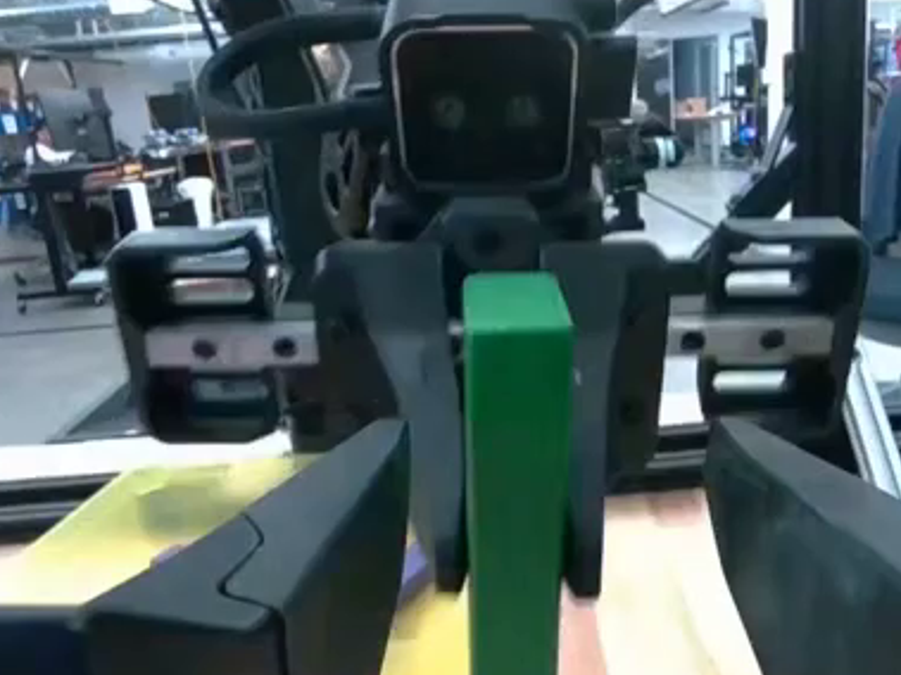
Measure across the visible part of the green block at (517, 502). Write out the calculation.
True span ≈ 1.4 cm
Edges: (469, 502), (566, 502)
Span in the image = 566 − 469 = 97 px
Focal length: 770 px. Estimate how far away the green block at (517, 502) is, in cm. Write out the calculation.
Depth = focal length × true span / span in the image = 770 × 1.4 / 97 = 11.1 cm
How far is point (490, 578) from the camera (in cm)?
11.8
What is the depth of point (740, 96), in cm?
423.1
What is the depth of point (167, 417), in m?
0.202
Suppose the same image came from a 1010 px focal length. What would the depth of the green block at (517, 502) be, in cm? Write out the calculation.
Depth = focal length × true span / span in the image = 1010 × 1.4 / 97 = 14.6 cm
